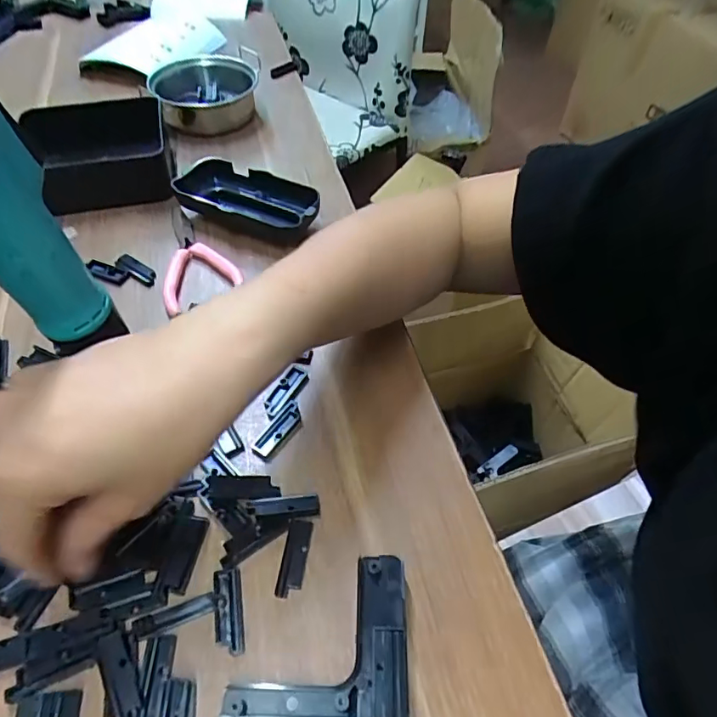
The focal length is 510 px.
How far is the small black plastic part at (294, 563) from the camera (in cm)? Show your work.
Edge pixels: (303, 519), (286, 598)
Real size ≈ 3.9 cm
Size in pixels = √((303 − 286)² + (598 − 519)²) = 81 px
Distance from the camera = focal length × real size ÷ size in pixels = 510 × 3.9 ÷ 81 = 24.6 cm
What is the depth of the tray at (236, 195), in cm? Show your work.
Edge pixels: (173, 179), (312, 222)
Real size ≈ 11.2 cm
Size in pixels = √((312 − 173)² + (222 − 179)²) = 145 px
Distance from the camera = focal length × real size ÷ size in pixels = 510 × 11.2 ÷ 145 = 39.4 cm
